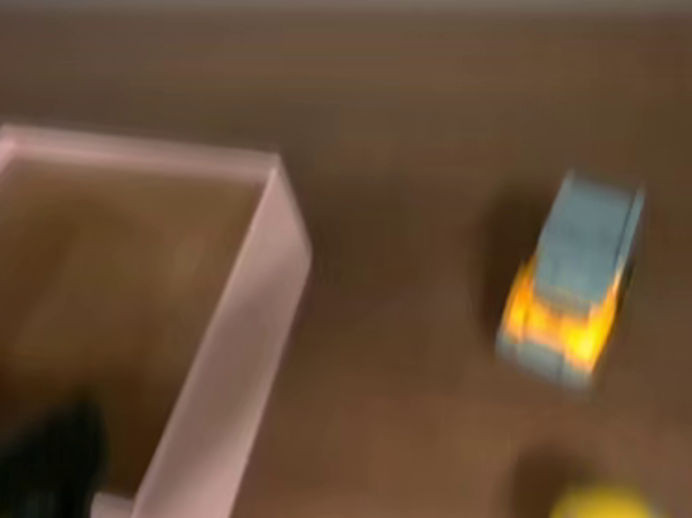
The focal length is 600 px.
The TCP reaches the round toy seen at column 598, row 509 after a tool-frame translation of 0.09 m right, 0.17 m down and 0.11 m forward.
